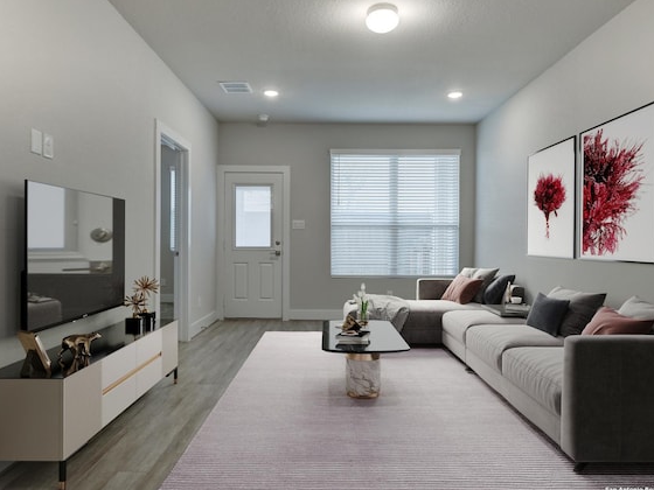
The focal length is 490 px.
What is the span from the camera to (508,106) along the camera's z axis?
5.72 metres

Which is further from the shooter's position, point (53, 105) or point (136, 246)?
point (136, 246)

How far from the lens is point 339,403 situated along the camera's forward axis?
3.33 meters

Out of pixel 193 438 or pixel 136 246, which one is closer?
pixel 193 438

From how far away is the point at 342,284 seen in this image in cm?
699

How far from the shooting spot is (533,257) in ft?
16.4

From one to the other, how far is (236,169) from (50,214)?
4.46 meters

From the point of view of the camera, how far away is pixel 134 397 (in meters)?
3.03

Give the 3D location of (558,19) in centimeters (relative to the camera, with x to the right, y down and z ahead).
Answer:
(172, -168, 365)

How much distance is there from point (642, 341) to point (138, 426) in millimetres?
2773

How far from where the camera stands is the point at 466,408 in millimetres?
3239

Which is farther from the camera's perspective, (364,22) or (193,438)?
(364,22)

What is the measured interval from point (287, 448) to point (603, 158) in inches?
124

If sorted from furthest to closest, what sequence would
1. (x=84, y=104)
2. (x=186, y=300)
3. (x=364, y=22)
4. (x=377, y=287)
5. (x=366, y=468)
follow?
(x=377, y=287), (x=186, y=300), (x=364, y=22), (x=84, y=104), (x=366, y=468)

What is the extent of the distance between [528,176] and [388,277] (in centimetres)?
252

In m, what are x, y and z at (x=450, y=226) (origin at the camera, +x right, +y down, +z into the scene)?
(1.76, -0.26, 7.03)

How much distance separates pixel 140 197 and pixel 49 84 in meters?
1.44

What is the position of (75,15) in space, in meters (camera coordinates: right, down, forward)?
(-1.53, -1.40, 3.02)

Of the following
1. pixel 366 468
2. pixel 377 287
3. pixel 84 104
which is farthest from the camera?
pixel 377 287

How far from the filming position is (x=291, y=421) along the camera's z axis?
9.75 feet

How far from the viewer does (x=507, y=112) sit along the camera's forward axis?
18.9 feet

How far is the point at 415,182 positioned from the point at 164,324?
4.39m

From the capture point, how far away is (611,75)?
365 cm
